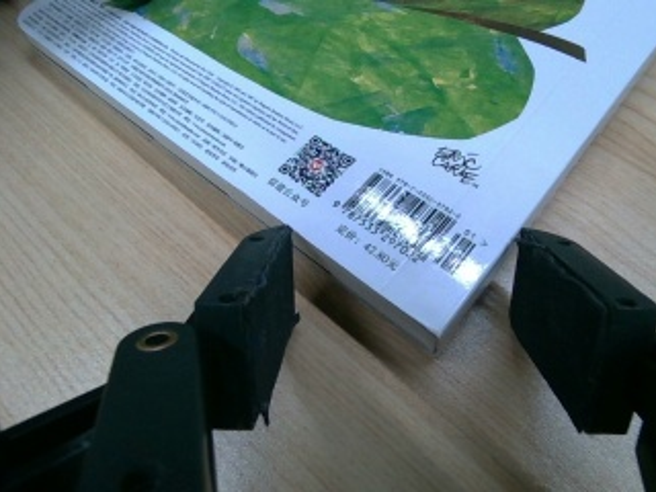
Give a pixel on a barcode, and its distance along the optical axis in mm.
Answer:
(415, 220), 90 mm

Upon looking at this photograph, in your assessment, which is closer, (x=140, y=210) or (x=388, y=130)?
(x=388, y=130)

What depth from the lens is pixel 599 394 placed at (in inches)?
2.52

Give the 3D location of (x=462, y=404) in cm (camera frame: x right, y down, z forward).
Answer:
(3.0, 3.5, 9.7)

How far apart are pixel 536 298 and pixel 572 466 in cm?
3.9

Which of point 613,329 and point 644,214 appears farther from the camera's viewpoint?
point 644,214

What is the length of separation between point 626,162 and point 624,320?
81 millimetres

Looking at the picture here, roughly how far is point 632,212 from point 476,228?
5.8 centimetres

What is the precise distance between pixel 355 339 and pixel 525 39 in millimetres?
88

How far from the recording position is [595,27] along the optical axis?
0.363ft

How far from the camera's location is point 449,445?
0.306ft

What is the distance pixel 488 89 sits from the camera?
0.103 metres

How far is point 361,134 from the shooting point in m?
0.102

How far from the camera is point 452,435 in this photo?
0.309ft

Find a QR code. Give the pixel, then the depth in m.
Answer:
[314, 162], 0.101 m

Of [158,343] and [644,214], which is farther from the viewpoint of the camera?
[644,214]

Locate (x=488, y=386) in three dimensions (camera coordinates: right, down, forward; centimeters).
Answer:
(3.6, 3.2, 9.8)

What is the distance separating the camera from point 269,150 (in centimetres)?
10.5

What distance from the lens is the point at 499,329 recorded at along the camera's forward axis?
103mm
